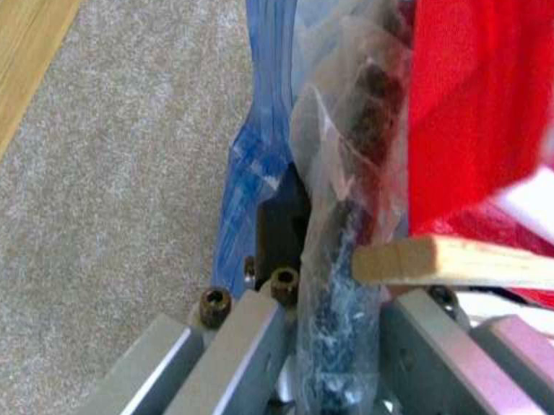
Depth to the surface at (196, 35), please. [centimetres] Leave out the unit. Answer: 40.1
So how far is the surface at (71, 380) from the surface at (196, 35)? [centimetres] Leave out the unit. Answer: 30.8
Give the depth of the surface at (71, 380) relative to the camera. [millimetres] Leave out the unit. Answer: 354
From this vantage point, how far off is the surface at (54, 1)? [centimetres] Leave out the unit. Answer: 34.7
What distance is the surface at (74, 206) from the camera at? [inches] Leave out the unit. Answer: 14.5
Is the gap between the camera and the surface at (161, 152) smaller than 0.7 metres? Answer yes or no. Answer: yes
